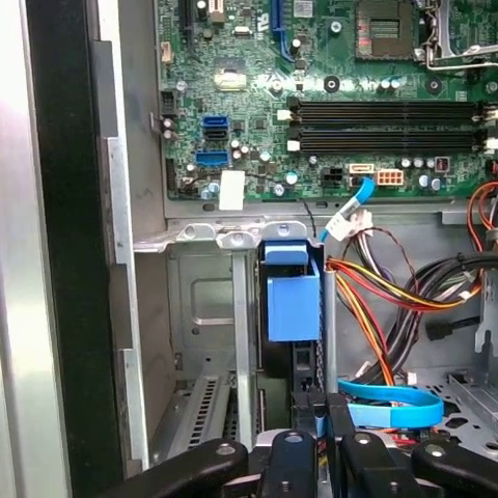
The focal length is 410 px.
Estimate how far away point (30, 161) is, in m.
0.137
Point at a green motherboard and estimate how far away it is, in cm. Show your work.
Pixel: (254, 72)
Endpoints: (161, 100), (497, 100)
Apparent span = 497 - 161 = 336 px
Real span ≈ 24.7 cm
Distance = focal length * real span / apparent span = 410 * 24.7 / 336 = 30.1 cm
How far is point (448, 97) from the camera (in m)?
0.303
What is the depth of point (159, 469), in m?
0.095
